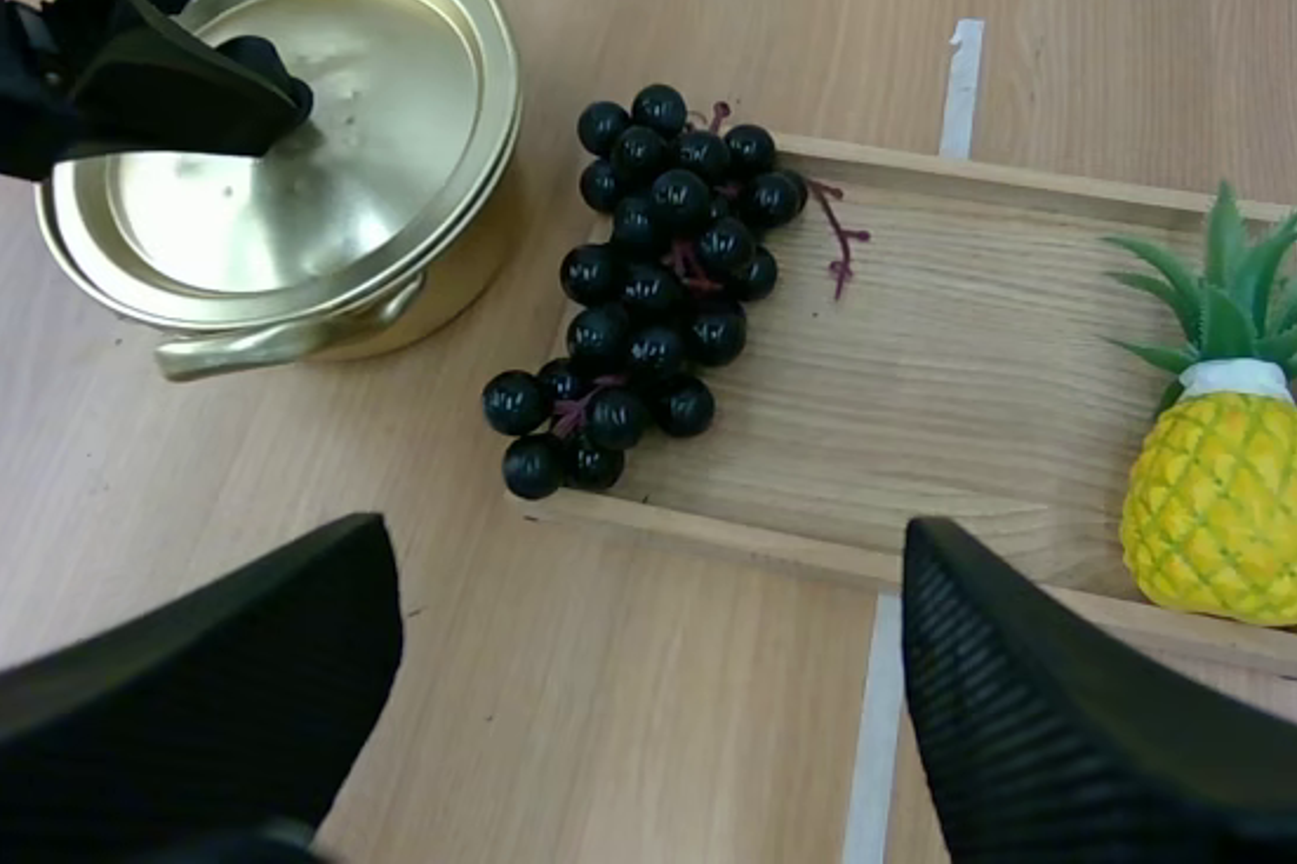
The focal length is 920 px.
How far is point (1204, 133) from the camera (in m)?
0.373
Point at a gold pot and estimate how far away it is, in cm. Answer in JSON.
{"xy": [335, 246], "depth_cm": 29.4}
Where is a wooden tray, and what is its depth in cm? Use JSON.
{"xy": [959, 391], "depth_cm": 32.5}
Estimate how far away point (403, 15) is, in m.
0.334
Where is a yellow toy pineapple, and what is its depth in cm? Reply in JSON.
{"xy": [1229, 533], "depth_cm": 24.4}
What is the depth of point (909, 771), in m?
0.281
